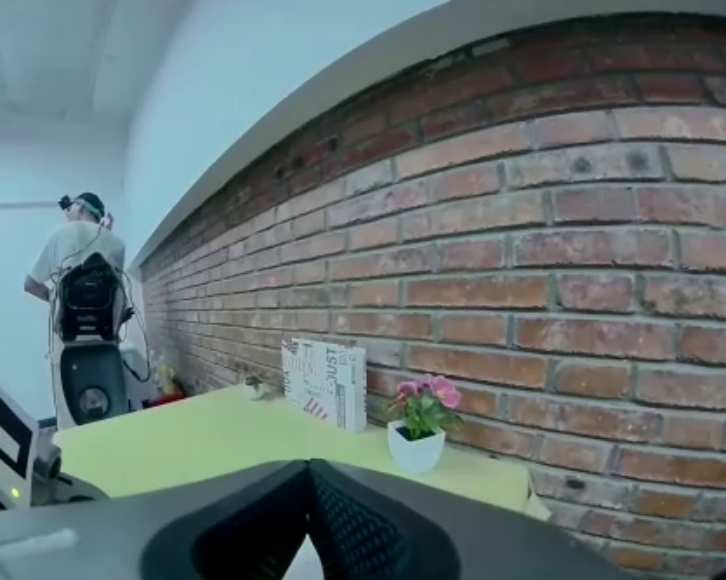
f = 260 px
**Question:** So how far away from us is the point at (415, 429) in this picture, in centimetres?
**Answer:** 35.5 centimetres

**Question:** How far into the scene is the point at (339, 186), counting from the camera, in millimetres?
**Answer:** 575 millimetres

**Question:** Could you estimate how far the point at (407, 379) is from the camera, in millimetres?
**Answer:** 480 millimetres

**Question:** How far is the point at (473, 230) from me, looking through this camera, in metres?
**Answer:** 0.420 metres

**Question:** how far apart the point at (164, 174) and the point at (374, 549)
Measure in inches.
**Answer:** 56.0 inches

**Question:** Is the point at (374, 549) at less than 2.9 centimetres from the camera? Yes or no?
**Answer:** no

